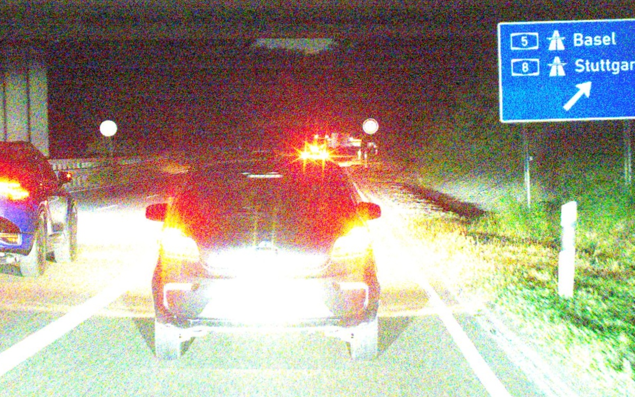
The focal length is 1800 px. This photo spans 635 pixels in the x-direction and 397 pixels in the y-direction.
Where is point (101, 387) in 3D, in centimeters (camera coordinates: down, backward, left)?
(119, -1136, 137)

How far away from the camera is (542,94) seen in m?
31.5

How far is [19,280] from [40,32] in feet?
152

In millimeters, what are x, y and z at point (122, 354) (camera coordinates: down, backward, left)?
(1139, -13226, 1435)

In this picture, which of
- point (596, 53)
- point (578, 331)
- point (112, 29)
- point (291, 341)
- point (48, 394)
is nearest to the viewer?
point (48, 394)

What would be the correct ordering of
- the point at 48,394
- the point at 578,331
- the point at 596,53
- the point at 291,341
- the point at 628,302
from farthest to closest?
the point at 596,53, the point at 628,302, the point at 578,331, the point at 291,341, the point at 48,394

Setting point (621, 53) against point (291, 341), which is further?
point (621, 53)

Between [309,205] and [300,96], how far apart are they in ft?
2.36

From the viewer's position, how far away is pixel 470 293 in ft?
61.2

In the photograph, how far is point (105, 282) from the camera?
65.7 ft

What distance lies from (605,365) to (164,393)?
276 centimetres

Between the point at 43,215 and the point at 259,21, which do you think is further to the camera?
the point at 259,21

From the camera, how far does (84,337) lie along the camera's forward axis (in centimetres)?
1447

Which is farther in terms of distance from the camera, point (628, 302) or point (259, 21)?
point (259, 21)

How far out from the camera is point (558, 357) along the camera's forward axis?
1256cm

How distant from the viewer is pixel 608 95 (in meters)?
31.5

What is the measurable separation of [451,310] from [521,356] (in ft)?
11.9

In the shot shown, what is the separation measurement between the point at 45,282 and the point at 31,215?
793 millimetres

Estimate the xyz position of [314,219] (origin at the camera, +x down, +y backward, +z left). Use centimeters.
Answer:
(14, -1193, 2)

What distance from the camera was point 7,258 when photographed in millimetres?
20224

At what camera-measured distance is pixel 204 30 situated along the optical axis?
5849 cm

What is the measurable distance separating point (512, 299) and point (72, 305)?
13.8ft

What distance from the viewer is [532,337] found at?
14.0m
